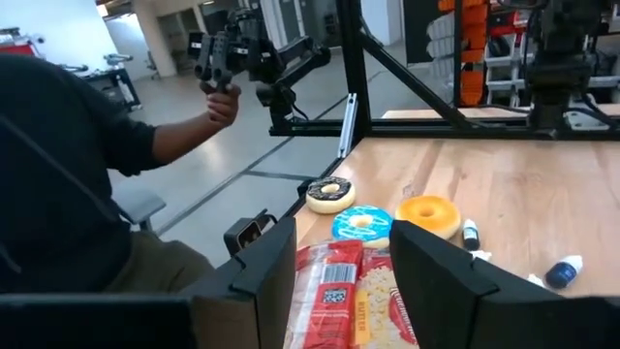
(1) What's the distance from my viewpoint to the surface at [573, 260]?
1: 17 cm 2: 4 cm 3: 32 cm 4: 9 cm
Solution: 3
(2) From where this photo was taken, how far away is the surface at [544, 214]?
1: 373 cm 2: 40 cm 3: 178 cm 4: 85 cm
Solution: 2
(3) what is distance of the surface at [110, 51] to the camera
1: 222 cm 2: 469 cm
Solution: 2
(4) Of the surface at [411, 47] and the surface at [356, 14], is the latter farther from the camera?
1: No 2: Yes
Solution: 1
(5) Give me the depth of the surface at [400, 282].
1: 5 cm 2: 17 cm 3: 9 cm 4: 3 cm
Solution: 3
(6) Find the distance between the surface at [390, 60] and the camera.
1: 16 cm 2: 32 cm 3: 63 cm 4: 123 cm
Solution: 3
(7) From the surface at [400, 282], how far is the surface at [390, 60]?
1: 37 cm 2: 23 cm 3: 14 cm 4: 61 cm
Solution: 4
